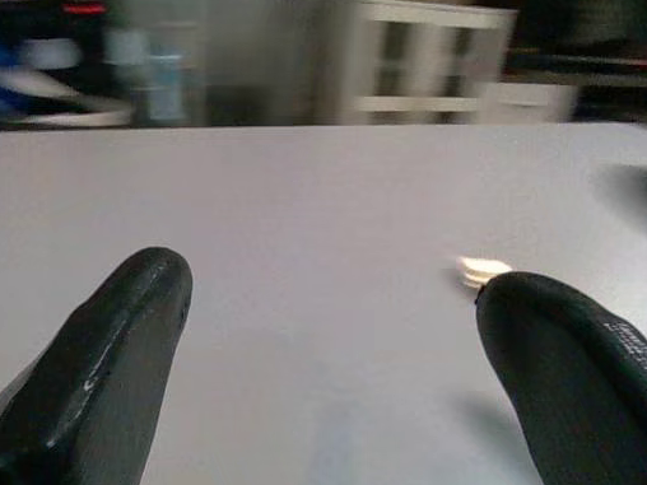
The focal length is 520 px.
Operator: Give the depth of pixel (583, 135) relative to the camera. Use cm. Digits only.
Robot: 90.0
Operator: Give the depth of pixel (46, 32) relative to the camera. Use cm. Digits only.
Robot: 84.5
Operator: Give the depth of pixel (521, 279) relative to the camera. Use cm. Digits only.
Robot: 9.2
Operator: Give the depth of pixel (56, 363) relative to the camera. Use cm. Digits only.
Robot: 6.3
